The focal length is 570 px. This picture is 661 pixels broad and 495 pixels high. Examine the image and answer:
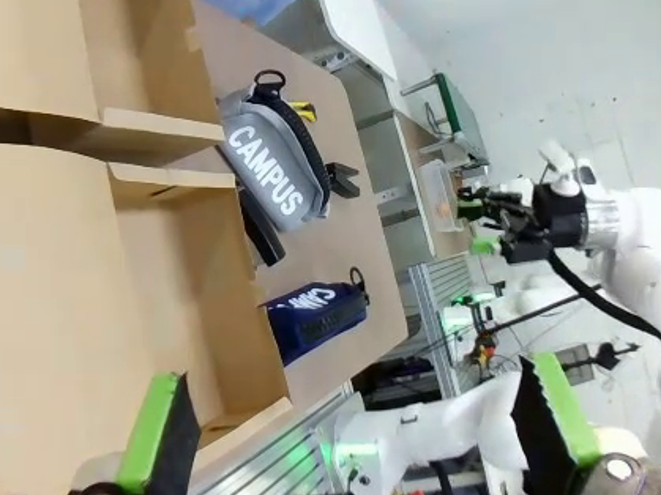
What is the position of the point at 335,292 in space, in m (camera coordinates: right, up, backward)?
(0.007, -0.063, -0.800)

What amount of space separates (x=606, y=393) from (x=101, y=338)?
3235 millimetres

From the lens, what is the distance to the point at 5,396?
25.6 cm

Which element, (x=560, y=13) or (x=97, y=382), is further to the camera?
(x=560, y=13)

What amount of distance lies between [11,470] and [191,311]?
1.164 feet

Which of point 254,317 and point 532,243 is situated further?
point 532,243

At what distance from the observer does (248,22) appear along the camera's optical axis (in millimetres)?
962

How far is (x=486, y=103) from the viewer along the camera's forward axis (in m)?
3.485

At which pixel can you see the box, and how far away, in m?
(27, 238), 0.309 m

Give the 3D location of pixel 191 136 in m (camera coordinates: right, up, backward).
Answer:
(-0.130, 0.103, -0.517)

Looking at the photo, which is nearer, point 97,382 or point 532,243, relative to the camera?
point 97,382

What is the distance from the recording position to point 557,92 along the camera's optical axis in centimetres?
330.0

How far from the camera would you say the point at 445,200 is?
2165 mm

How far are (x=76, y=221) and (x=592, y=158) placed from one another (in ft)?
11.153

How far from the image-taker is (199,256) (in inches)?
23.67

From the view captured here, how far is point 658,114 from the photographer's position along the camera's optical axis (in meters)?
3.039

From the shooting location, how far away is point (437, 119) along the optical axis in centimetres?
234.4

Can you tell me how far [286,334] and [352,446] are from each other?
452 mm
